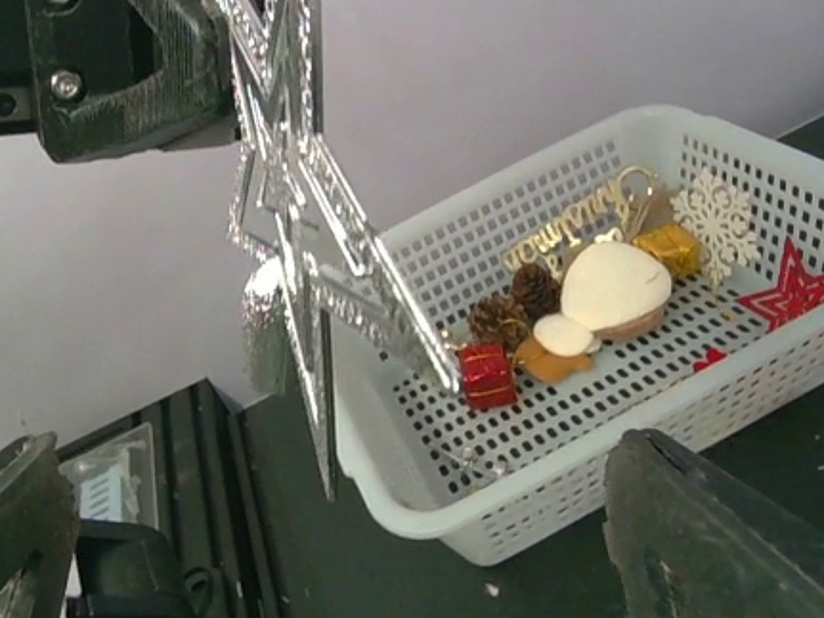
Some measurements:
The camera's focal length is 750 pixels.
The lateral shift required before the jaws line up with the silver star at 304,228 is 0.005 m left.
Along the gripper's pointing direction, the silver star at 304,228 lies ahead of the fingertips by 0.011 m.
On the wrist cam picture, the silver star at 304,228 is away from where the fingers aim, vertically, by 0.029 m up.
